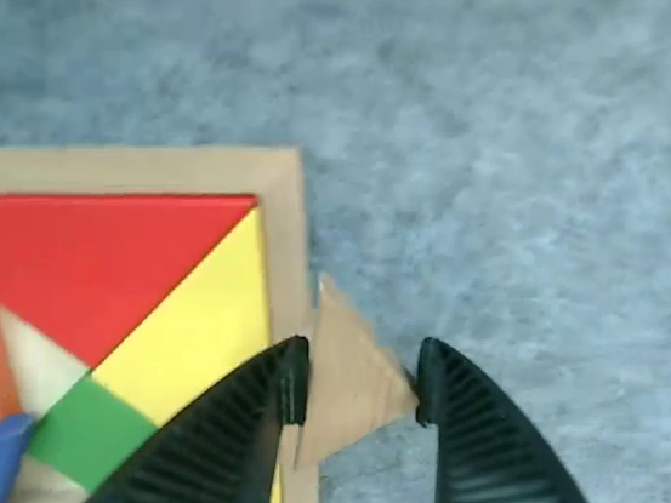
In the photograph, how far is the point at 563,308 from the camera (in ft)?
0.47

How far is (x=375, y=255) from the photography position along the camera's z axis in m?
0.14

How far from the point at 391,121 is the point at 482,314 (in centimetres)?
5.7

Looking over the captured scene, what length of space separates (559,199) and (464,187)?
2.4 centimetres

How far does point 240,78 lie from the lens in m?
0.13

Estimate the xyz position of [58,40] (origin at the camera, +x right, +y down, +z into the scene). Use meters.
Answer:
(-0.062, -0.047, 0.125)

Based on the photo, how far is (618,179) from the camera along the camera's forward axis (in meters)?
0.13

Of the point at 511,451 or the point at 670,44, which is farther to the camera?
the point at 670,44

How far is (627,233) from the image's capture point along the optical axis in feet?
0.44

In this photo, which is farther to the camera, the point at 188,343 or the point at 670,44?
the point at 188,343

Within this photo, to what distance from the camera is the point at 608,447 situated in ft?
0.53

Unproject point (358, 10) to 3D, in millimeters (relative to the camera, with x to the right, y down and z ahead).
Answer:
(5, -52, 119)

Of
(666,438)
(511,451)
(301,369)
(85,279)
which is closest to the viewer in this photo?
(511,451)

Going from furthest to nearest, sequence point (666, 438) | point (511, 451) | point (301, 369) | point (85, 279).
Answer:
point (666, 438) > point (85, 279) > point (301, 369) > point (511, 451)

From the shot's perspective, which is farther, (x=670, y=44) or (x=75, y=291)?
(x=75, y=291)

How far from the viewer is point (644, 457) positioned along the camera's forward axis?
161mm

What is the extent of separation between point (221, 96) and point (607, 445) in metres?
0.15

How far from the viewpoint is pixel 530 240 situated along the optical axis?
5.38 inches

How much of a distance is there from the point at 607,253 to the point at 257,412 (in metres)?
0.10

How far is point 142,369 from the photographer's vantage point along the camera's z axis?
0.15 meters

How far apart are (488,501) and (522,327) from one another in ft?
0.24

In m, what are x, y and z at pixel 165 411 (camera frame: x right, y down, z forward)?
(-0.047, 0.044, 0.153)
